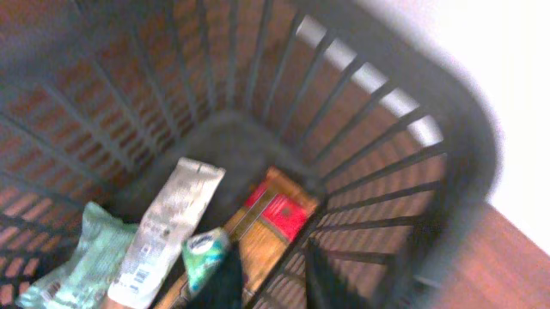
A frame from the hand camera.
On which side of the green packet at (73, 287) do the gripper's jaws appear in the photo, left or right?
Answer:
right
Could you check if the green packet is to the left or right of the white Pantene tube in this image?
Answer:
left
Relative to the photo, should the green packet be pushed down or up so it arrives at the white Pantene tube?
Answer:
up
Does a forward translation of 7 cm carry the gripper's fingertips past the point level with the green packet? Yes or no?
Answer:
no
